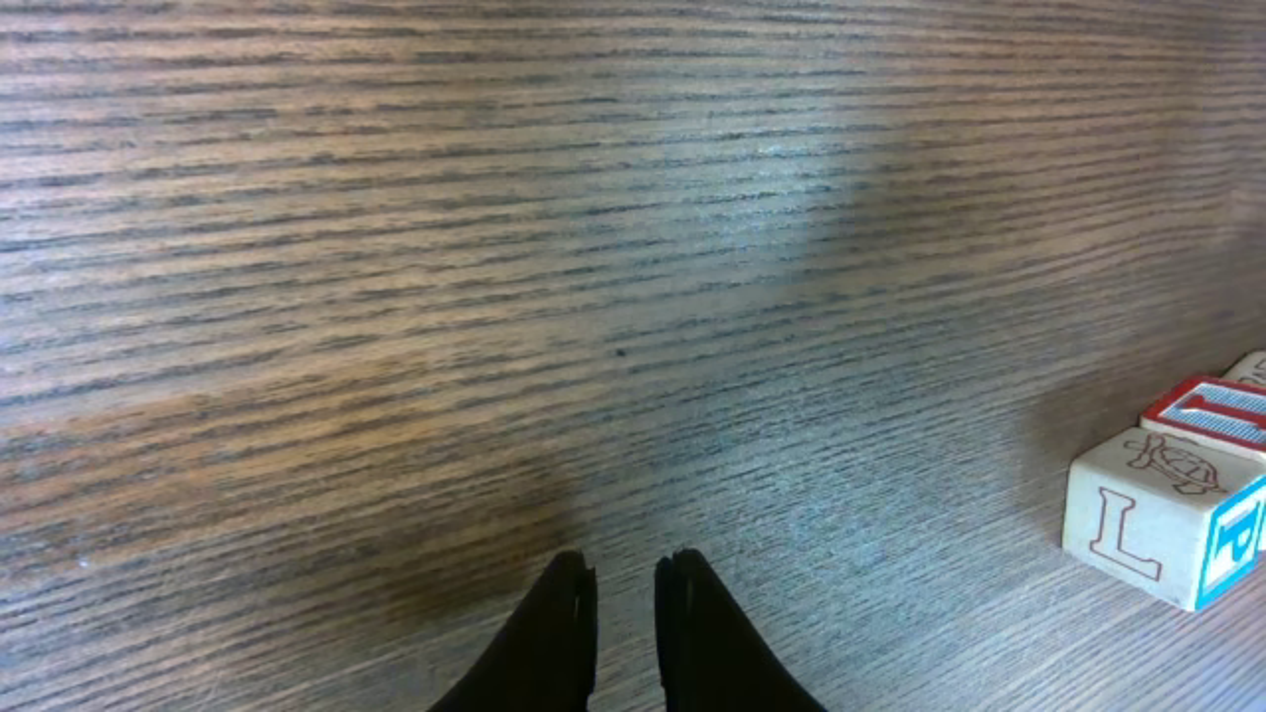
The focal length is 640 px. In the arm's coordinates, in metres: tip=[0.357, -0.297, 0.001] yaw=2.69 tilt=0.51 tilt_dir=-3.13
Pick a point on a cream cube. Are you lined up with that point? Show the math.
Cream cube: at (1168, 497)
Where the gripper would land: (594, 546)
Gap right in the picture ≈ 0.136 m
Gap up in the picture ≈ -0.010 m (as if seen from straight overhead; perspective puts the point's pixel above the landing spot)
Picture right, in the arm's axes = (cos(yaw), sin(yaw)) = (cos(2.69), sin(2.69)) = (-0.900, 0.436)
Picture up, in the arm's axes = (-sin(yaw), cos(yaw)) = (-0.436, -0.900)
Move = gap right * picture right + gap up * picture up = 0.136 * (-0.900, 0.436) + (-0.010) * (-0.436, -0.900) = (-0.118, 0.068) m
New position = tip + move = (0.357, -0.297) + (-0.118, 0.068) = (0.239, -0.229) m
Distance to move = sqrt((-0.118)^2 + 0.068^2) = 0.136 m
Lined up (within 0.02 m)? 0.136 >= 0.02, so no
